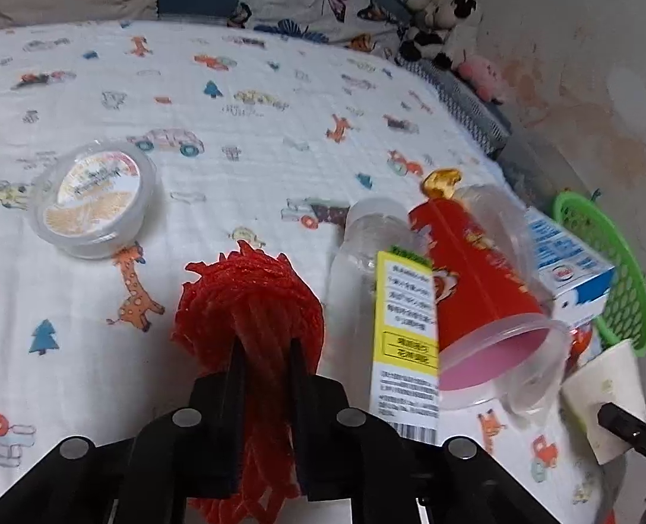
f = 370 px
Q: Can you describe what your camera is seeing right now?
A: My black gripper is holding a bunch of red, stringy mesh-like material above a bed covered with a white sheet printed with giraffes, trees and vehicles, with assorted containers and packages lying on it.
Q: How far is it from the red plastic cup seen at (484, 287) over to the round lidded tub seen at (95, 201) in cm?
A: 19.1 cm or so.
Q: camera to the point at (480, 36) distance pls
In cm, please.
A: Its depth is about 114.8 cm.
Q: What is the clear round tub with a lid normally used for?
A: Holding food or other small contents
Q: how much further is the point at (262, 210) than the round lidded tub seen at (95, 201) from the cam
In cm, please.
A: Looks like 8.2 cm.
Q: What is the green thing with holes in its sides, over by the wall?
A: A plastic basket
Q: Please report the distance between the lens and the point at (330, 310). In cm, please.
A: Depth: 20.6 cm.
